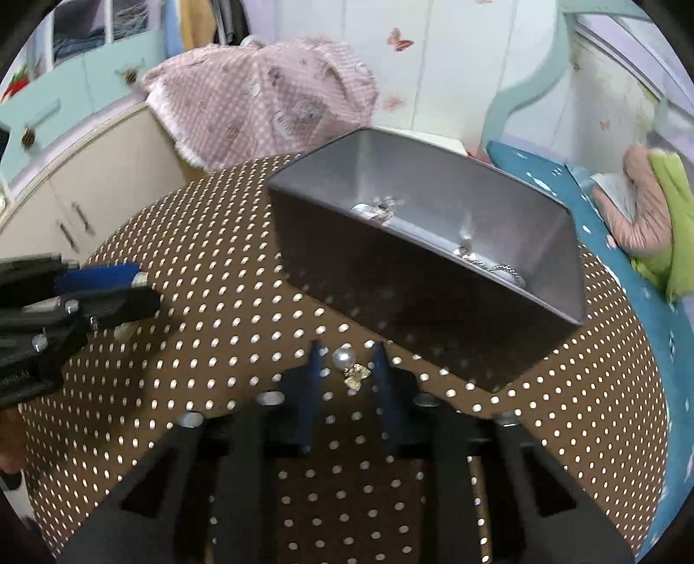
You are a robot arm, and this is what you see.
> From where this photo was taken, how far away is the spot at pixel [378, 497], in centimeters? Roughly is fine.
Around 9 cm.
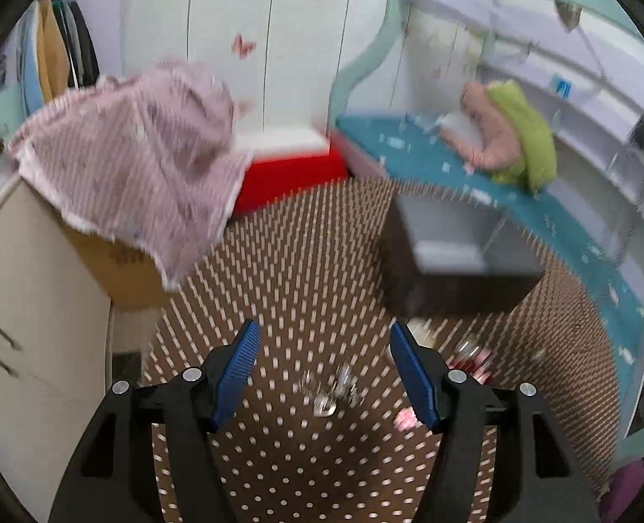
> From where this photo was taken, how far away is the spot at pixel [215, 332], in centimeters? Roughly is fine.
Around 19 cm.
